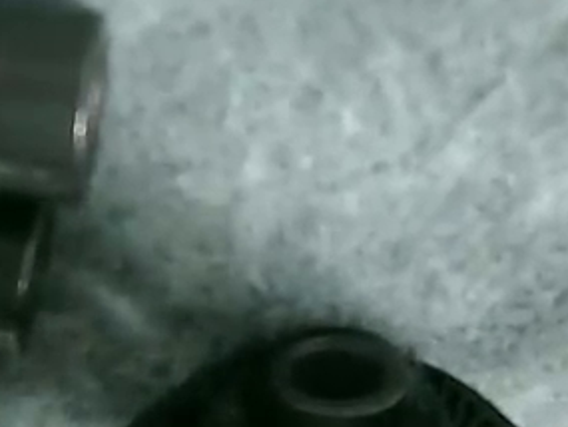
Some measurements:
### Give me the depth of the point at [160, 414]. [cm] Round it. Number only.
11

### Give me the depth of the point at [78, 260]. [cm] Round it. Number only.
10

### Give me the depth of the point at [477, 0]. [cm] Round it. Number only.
8

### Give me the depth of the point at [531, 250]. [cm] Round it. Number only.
10

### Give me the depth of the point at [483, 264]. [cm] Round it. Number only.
10

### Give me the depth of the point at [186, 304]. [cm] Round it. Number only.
11

